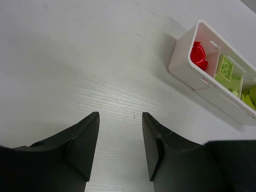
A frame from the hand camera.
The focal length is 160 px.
From fingertips to the tray near (x=188, y=68), what's the distance? Answer in cm. 16.3 cm
